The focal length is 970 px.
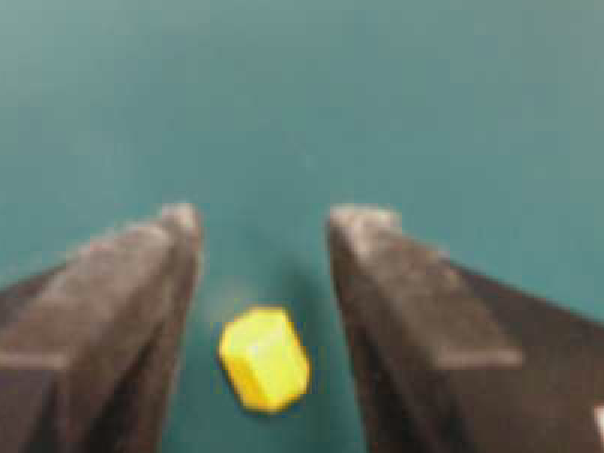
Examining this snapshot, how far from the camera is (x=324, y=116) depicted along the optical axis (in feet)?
0.642

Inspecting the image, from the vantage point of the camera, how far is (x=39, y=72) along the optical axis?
16.9cm

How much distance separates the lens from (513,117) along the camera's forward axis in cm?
21.6

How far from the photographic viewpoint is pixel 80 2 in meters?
0.168

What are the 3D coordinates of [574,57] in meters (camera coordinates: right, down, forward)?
(0.061, -0.038, 0.219)

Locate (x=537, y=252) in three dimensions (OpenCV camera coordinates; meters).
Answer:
(0.055, 0.006, 0.232)

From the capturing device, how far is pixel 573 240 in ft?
0.773

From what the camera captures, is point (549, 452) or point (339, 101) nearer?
point (549, 452)

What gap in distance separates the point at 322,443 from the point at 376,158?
6.6 cm

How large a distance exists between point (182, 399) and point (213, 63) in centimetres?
6.9

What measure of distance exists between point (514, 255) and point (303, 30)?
0.257 feet

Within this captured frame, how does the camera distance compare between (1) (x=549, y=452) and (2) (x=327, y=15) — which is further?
(2) (x=327, y=15)

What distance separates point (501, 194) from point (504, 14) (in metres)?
0.041

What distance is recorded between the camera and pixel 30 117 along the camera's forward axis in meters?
0.171

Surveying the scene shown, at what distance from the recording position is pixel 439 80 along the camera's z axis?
0.672ft

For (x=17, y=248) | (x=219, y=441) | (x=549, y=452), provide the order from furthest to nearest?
1. (x=219, y=441)
2. (x=17, y=248)
3. (x=549, y=452)

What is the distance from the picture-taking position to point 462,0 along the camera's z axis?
0.201m
